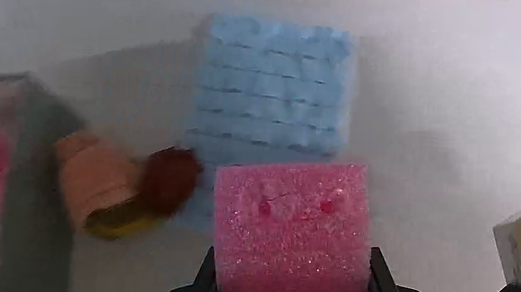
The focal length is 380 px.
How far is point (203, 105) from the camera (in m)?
0.292
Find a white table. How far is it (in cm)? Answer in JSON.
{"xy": [444, 86], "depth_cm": 31.5}
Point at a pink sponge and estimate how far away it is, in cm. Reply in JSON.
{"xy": [292, 269], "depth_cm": 9.6}
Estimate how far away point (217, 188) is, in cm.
9.7
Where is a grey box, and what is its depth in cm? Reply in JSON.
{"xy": [41, 183], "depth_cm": 23.2}
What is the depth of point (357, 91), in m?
0.307
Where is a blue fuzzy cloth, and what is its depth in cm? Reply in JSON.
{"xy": [273, 86], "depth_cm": 29.9}
